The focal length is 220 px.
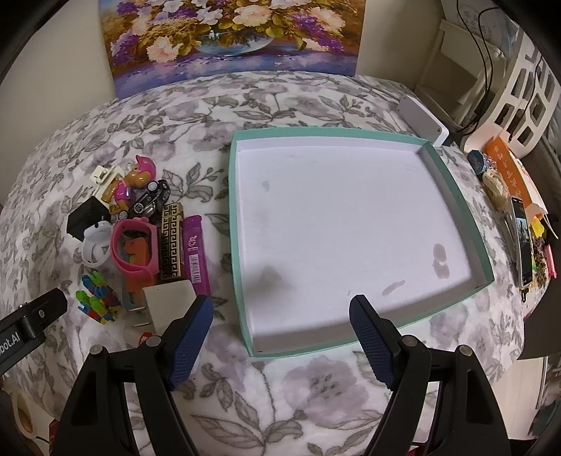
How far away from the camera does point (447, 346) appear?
160 millimetres

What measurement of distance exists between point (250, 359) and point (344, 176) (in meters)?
0.217

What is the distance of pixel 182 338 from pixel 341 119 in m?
0.347

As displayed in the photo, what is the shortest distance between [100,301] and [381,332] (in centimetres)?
21.2

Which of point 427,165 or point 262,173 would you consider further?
point 427,165

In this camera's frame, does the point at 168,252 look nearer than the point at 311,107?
Yes

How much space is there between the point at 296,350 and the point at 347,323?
0.174 ft

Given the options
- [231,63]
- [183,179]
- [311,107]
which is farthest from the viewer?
[231,63]

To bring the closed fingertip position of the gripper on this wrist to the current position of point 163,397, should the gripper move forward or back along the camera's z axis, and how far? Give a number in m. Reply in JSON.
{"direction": "back", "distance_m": 0.085}

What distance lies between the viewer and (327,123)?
0.286m

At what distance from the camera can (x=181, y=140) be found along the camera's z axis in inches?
10.18

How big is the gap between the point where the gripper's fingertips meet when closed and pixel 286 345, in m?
0.060

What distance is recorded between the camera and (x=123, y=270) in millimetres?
140

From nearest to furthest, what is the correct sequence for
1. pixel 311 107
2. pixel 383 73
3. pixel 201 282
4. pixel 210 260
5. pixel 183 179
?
pixel 201 282, pixel 210 260, pixel 183 179, pixel 311 107, pixel 383 73

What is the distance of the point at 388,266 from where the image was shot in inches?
7.65

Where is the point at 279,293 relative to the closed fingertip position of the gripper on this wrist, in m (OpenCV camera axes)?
(-0.001, 0.008, 0.052)

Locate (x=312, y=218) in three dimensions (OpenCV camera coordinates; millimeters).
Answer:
(33, -23, 212)

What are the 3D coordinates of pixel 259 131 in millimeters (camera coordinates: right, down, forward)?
(-23, -128, 226)

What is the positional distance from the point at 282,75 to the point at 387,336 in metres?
0.481

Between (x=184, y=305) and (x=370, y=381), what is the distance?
0.559ft

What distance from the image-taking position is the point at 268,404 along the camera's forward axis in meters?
0.141

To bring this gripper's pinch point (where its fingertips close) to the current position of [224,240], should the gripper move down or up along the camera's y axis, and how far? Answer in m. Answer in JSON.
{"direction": "up", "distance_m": 0.037}

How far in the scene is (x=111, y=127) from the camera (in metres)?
0.288

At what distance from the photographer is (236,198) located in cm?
21.5

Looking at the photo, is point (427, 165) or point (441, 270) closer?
point (441, 270)

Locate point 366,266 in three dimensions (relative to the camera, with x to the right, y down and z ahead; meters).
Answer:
(0.083, 0.024, 0.194)

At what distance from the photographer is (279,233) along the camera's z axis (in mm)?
204
